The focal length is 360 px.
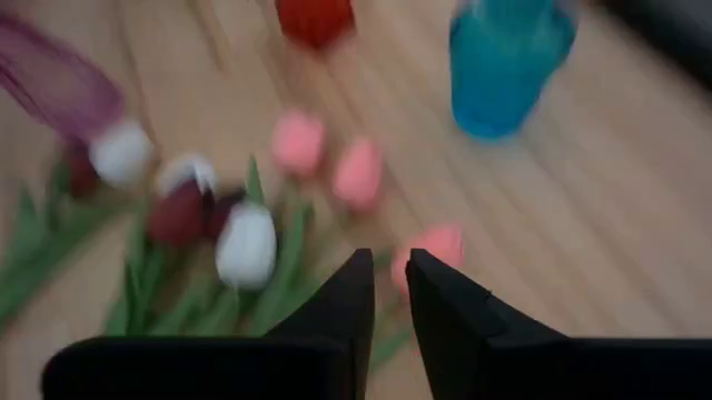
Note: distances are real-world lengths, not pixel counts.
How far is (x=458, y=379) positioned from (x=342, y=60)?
285mm

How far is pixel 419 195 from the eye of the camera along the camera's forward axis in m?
0.248

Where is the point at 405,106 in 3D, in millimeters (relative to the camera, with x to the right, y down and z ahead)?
(35, -73, 279)

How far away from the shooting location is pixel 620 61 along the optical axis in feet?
0.870

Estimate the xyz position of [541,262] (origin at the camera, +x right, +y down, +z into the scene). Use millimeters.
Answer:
(111, 38, 219)

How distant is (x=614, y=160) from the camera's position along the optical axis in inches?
9.34

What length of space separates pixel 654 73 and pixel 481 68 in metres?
0.154

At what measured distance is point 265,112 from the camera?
0.973ft

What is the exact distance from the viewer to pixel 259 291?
237 millimetres

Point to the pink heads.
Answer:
(428, 245)

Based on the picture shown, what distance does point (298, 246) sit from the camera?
246mm

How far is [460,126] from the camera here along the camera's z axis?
0.264 metres

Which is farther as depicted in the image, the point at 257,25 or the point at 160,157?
the point at 257,25

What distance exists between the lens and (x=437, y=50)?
29.4cm

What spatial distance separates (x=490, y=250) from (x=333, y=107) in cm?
16.0

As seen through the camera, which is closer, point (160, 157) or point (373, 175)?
point (373, 175)

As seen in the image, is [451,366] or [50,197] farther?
[50,197]

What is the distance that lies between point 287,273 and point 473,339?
7.49 inches
